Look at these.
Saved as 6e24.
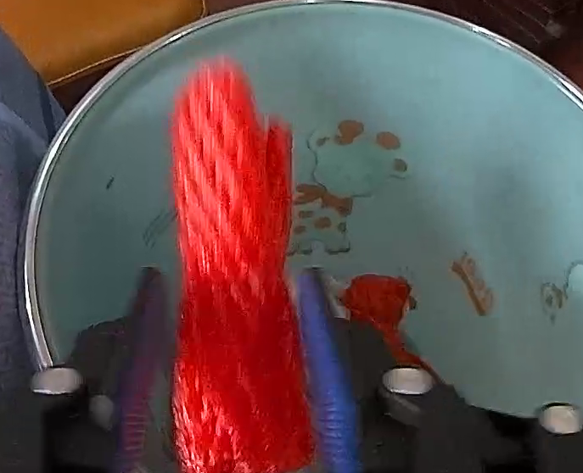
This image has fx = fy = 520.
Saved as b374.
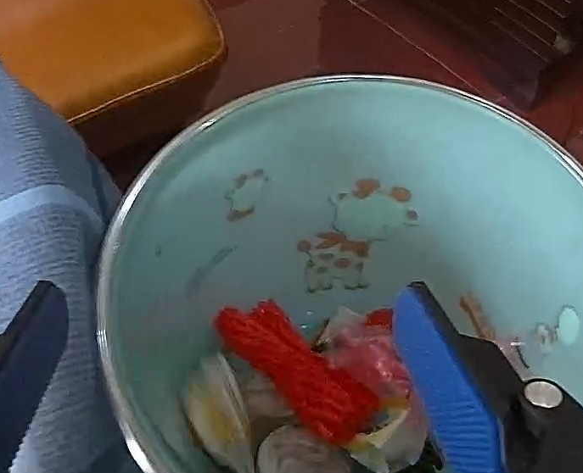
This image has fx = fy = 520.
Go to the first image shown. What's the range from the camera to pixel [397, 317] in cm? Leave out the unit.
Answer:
33.6
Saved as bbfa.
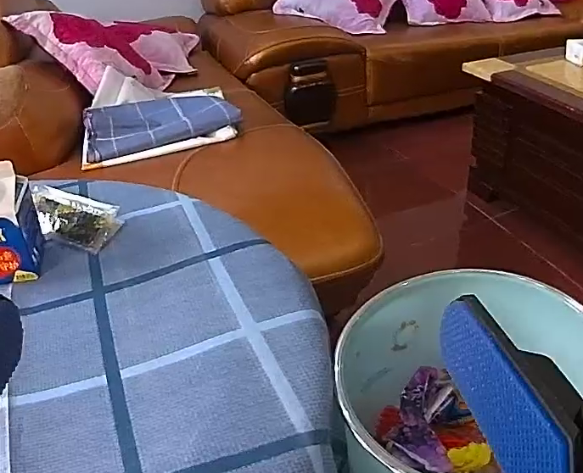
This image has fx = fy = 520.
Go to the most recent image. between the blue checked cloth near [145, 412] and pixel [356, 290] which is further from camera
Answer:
pixel [356, 290]
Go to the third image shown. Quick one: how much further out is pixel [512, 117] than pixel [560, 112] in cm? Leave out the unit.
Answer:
20.7
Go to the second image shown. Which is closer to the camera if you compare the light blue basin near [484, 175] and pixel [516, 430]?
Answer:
pixel [516, 430]
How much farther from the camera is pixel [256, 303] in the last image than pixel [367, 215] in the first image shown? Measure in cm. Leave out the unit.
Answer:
9.4
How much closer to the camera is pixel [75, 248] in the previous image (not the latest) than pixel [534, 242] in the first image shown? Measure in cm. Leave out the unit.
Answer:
5.3
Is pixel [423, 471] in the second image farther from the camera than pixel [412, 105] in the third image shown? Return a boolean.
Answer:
false
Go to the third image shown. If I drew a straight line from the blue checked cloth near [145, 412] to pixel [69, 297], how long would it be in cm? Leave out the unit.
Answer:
15.8
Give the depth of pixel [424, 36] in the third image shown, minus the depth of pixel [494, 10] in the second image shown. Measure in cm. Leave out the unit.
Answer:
102.0
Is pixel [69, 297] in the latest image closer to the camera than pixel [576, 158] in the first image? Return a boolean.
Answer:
false
